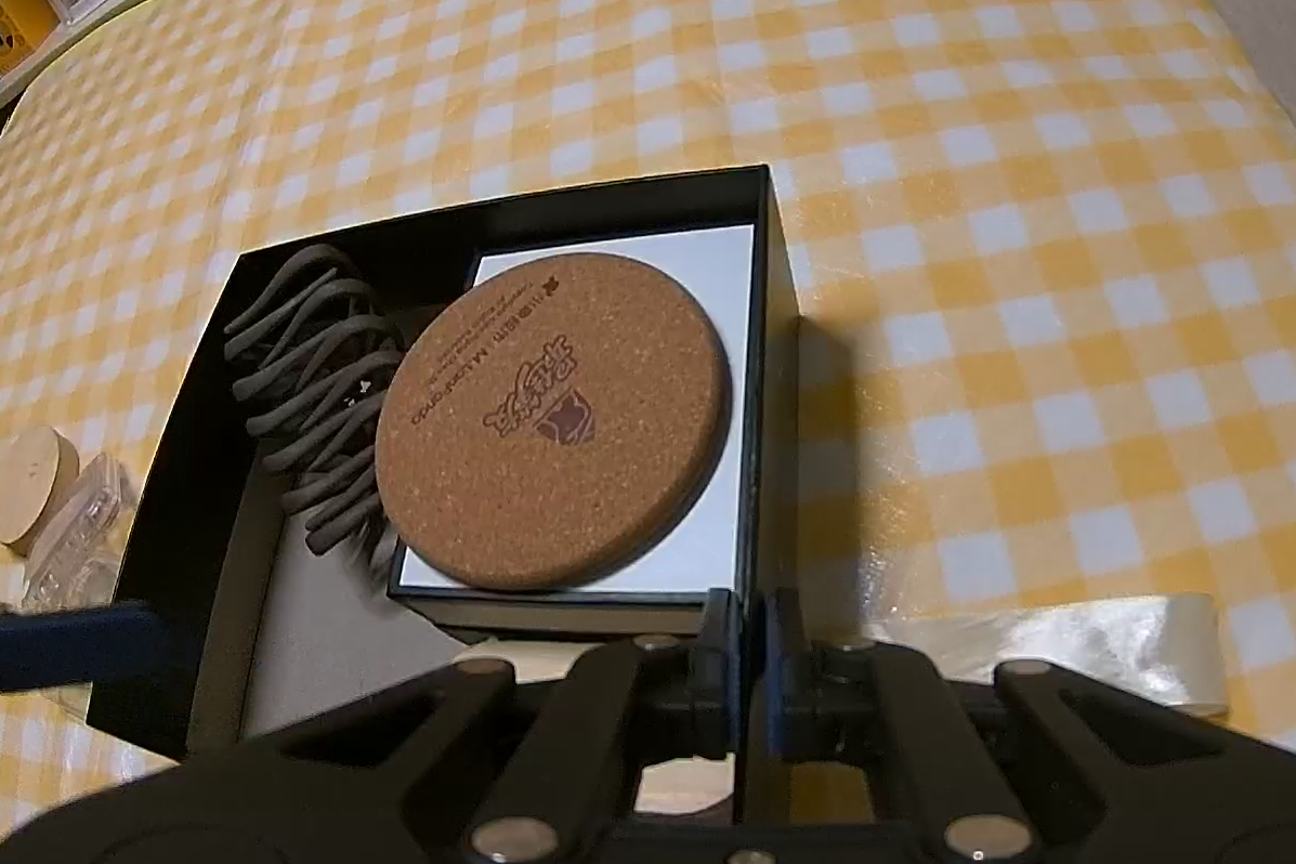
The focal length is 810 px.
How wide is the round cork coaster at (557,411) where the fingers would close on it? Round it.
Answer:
9 cm
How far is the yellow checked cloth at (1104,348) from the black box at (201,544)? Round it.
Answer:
30 cm
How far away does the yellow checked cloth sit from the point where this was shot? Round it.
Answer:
24 cm
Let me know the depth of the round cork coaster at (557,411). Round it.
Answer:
20 cm
